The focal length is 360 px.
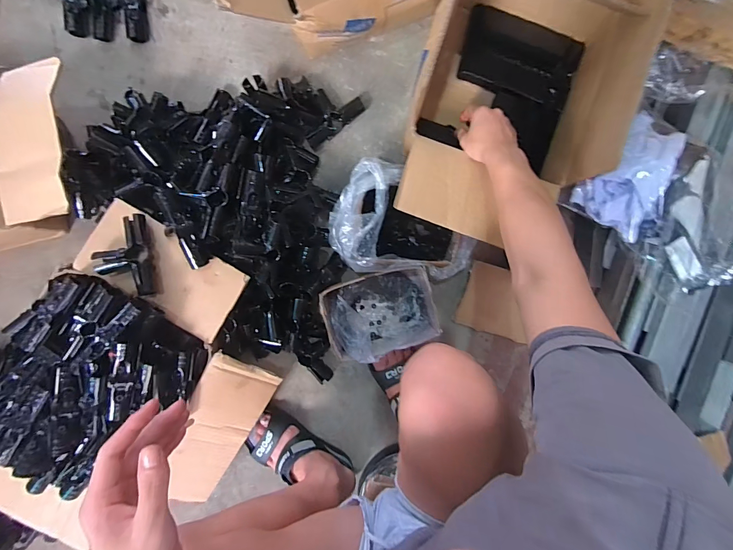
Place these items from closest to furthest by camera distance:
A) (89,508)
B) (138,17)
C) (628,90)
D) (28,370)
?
(89,508) → (628,90) → (28,370) → (138,17)

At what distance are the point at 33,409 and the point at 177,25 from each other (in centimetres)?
72.6

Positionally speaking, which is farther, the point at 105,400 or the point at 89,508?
the point at 105,400

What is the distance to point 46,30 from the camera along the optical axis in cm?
69.4

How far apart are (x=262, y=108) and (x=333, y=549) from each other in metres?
0.71

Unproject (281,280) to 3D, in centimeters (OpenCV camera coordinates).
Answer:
(-15.2, 1.0, 63.8)

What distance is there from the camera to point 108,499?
0.28m

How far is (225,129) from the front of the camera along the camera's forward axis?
60.7cm

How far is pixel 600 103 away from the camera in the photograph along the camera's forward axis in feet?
1.89

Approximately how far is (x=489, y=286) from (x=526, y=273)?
0.32 m

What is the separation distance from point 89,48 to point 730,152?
1.24 m

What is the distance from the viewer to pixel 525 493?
0.28m

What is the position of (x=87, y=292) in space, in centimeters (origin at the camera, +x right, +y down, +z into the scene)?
(-43.8, 2.7, 55.7)

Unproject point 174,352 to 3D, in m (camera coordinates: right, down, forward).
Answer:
(-0.317, 0.128, 0.588)

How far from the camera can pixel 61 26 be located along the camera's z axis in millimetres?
684

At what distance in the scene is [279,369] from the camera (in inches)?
29.22

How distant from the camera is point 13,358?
1.885 feet

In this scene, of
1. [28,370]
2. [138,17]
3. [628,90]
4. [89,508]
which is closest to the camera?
[89,508]

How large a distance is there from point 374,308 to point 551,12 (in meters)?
0.67

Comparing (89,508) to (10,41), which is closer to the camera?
(89,508)

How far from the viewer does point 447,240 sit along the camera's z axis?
717mm

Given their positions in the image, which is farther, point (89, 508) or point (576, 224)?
point (576, 224)

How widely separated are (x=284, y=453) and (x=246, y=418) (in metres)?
0.11
